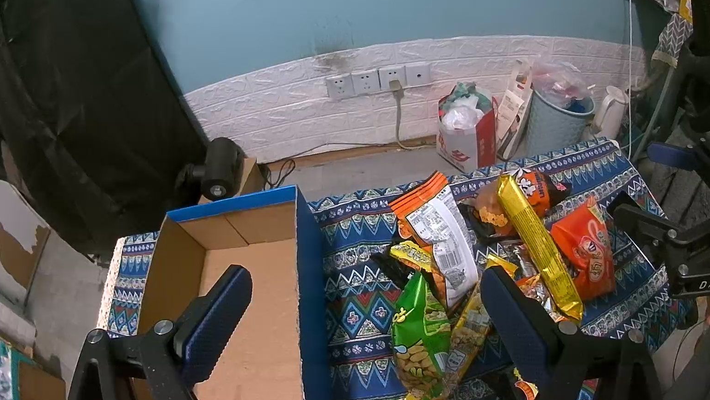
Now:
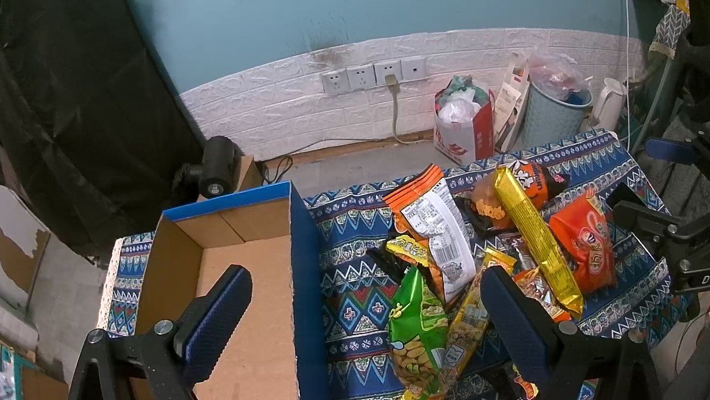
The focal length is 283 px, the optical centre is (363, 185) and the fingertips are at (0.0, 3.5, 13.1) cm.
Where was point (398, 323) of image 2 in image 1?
[401, 328]
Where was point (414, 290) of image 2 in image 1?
[418, 295]
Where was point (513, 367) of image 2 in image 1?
[514, 372]
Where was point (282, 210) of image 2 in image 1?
[288, 214]
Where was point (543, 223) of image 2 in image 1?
[545, 231]
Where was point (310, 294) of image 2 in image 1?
[314, 297]
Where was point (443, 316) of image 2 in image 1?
[446, 321]
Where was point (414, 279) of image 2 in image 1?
[418, 284]
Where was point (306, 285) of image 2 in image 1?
[310, 289]
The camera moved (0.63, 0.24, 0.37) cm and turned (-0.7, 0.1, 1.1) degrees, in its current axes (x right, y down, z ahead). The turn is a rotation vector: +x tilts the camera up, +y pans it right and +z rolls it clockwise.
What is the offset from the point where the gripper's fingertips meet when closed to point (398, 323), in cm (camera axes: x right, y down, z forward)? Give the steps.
In image 1: (401, 328)
Lens distortion: too large to triangulate
Depth ≈ 24.4 cm
Right of the camera ≈ 3.3 cm
Down from the camera ≈ 13.0 cm
Offset = (right, down, depth) - fingertips = (3.3, 13.0, 24.4) - (0.0, 3.5, 13.1) = (3.3, 9.5, 11.3) cm
Would the fingertips close on that exact spot? no
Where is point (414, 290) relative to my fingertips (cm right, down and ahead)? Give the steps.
In image 1: (418, 295)
Lens distortion: small
With the camera's turn undone = (418, 295) rotated by (0.7, -0.1, -1.1) degrees = (419, 290)
Shift in x = 419 - 414 = 5 px, too small to triangulate
Depth ≈ 25.6 cm
Right of the camera ≈ 4.9 cm
Down from the camera ≈ 10.0 cm
Offset = (right, down, depth) - fingertips = (4.9, 10.0, 25.6) - (0.0, 3.5, 13.1) = (4.9, 6.5, 12.5) cm
Would the fingertips close on that exact spot? no
